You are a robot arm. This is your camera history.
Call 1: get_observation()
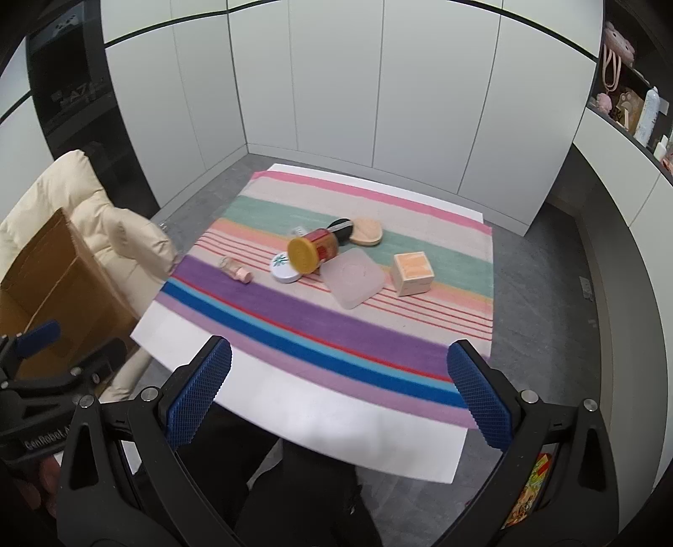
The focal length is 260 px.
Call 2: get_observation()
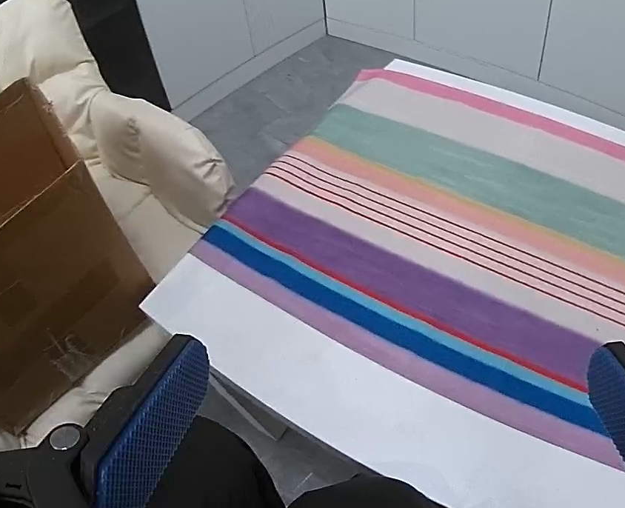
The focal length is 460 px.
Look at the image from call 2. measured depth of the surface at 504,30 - 117.3 cm.
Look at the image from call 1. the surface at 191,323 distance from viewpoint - 36.0 cm.
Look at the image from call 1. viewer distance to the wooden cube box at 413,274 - 36.8 cm.
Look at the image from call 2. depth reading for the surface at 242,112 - 145.5 cm.
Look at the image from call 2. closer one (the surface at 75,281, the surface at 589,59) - The surface at 75,281.
